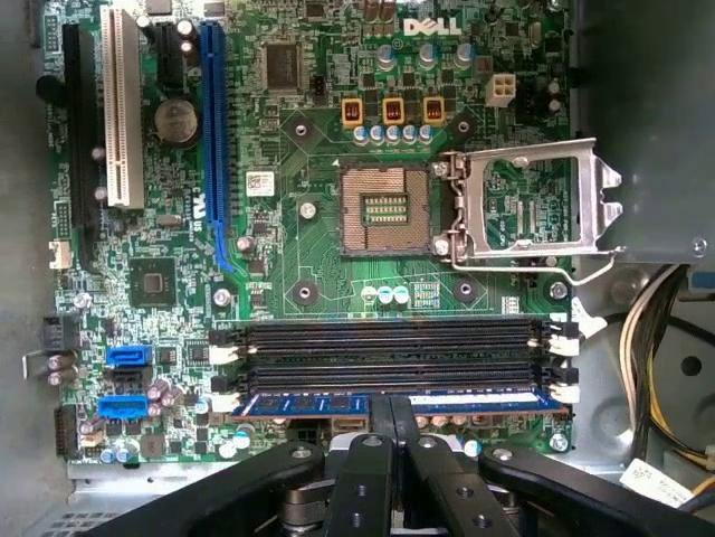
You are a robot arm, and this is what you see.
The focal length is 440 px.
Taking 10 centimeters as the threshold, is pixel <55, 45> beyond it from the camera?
yep
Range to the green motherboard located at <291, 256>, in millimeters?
206 millimeters
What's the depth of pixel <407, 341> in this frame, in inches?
8 inches
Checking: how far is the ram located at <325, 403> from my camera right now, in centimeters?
19 centimeters
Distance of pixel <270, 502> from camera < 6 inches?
yep
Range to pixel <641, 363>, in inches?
8 inches
